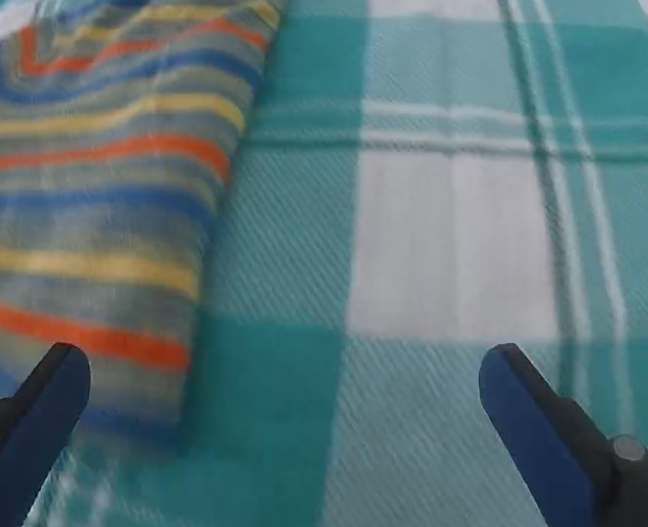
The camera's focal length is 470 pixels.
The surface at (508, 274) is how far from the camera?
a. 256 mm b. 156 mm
b.
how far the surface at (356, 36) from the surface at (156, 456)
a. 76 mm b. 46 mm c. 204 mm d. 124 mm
c.
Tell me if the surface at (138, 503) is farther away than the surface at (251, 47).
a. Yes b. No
b.
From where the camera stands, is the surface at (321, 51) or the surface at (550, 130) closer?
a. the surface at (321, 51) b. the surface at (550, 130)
b.
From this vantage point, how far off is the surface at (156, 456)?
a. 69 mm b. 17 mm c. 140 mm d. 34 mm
c.
